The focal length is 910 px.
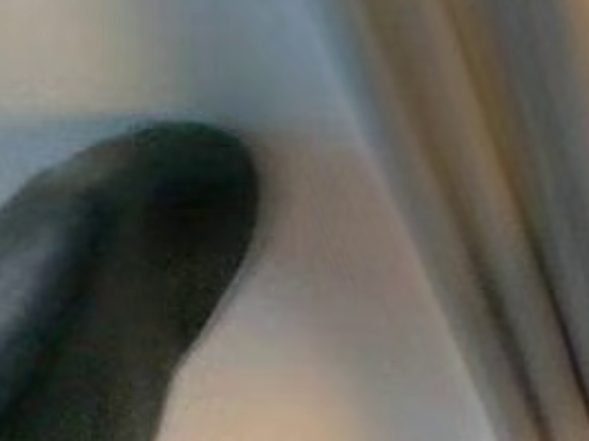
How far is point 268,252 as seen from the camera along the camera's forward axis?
88mm

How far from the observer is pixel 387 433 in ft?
0.353

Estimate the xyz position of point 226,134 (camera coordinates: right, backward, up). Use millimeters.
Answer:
(-6, -89, 8)

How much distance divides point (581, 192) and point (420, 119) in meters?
0.016

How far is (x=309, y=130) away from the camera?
8.5cm

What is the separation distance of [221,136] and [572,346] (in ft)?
0.134

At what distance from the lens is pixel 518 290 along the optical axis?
0.089 metres

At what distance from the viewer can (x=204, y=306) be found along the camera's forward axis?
0.084 metres

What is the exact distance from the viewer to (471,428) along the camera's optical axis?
106 mm

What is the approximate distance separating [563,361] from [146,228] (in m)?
0.044

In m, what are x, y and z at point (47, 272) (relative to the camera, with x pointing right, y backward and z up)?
(-0.018, -0.072, -0.004)

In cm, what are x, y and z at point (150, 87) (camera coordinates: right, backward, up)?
(-1.4, -9.2, 1.3)

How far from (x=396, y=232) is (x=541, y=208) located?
0.55 inches

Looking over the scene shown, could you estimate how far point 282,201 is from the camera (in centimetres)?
8.8

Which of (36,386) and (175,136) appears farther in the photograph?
(175,136)

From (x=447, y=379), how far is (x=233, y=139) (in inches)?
1.40

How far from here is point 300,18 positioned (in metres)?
0.077

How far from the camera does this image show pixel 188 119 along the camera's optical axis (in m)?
0.092
